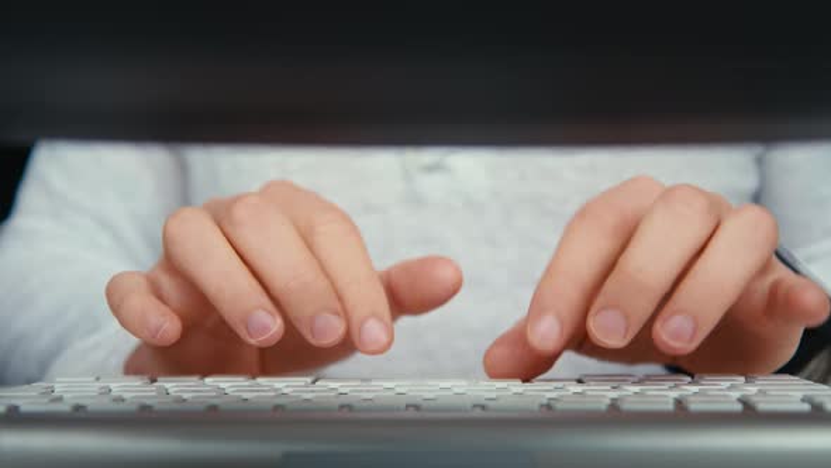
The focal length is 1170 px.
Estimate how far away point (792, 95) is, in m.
0.26
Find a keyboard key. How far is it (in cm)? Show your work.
Position in the image: (776, 403)
Edges: (742, 399), (810, 406)
Span in pixels = sqrt((810 - 742)^2 + (406 - 399)^2) = 68 px
Actual span ≈ 1.6 cm
Depth = focal length * actual span / span in pixels = 1170 * 1.6 / 68 = 27.5 cm
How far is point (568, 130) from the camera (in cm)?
27.0
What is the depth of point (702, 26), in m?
0.25
